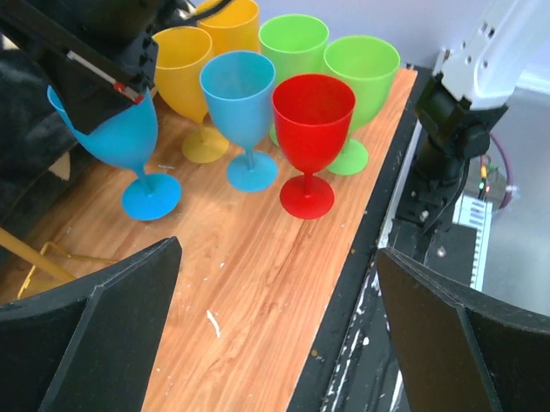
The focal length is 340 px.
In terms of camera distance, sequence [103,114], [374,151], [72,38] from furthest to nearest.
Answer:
[374,151], [103,114], [72,38]

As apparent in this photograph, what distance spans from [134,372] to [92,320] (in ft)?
0.11

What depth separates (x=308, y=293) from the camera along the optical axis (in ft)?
1.32

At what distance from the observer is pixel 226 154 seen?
20.60 inches

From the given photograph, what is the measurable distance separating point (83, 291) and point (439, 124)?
398 millimetres

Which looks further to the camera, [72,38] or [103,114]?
[103,114]

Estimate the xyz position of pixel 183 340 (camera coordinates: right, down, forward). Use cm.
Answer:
(-10.2, 14.9, 37.6)

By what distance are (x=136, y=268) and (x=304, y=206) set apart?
36.6 cm

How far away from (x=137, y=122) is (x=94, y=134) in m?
0.04

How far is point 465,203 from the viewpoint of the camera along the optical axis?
463 mm

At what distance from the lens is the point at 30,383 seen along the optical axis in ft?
0.21

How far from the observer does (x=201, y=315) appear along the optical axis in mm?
390

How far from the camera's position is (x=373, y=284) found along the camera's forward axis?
407 millimetres

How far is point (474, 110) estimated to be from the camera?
0.35 m

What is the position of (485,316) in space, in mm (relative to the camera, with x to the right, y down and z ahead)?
(47, 25, 75)

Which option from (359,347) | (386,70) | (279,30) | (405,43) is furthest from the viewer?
(405,43)

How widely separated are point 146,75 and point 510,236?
45.9 centimetres

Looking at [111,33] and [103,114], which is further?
[103,114]

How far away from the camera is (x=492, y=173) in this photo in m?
0.48

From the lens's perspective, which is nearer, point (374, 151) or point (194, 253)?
point (194, 253)

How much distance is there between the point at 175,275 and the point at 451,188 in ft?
1.38

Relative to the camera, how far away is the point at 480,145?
0.38 meters

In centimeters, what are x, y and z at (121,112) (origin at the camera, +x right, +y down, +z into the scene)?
(-13.1, -8.0, 29.1)
